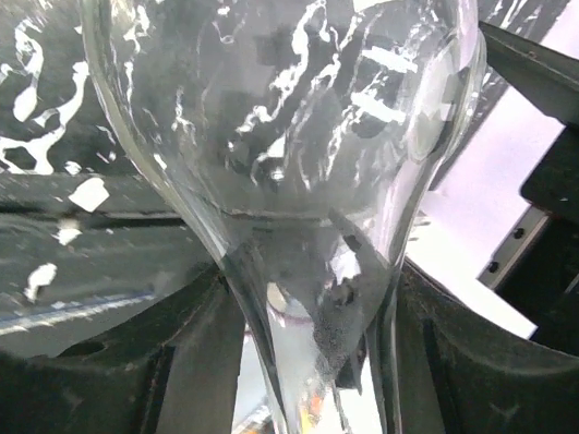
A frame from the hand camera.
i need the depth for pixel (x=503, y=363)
6.3 centimeters
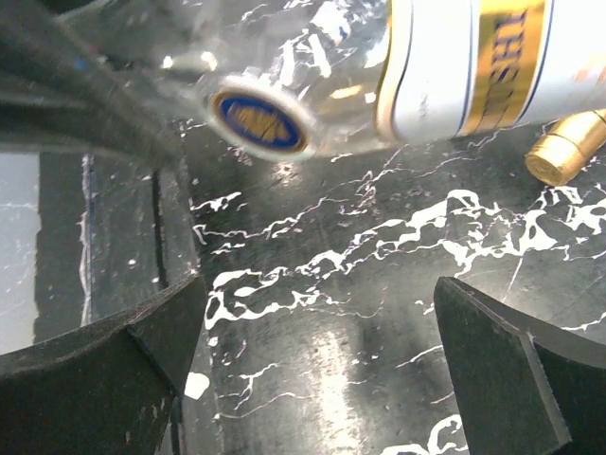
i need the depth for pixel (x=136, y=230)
36.1 centimeters
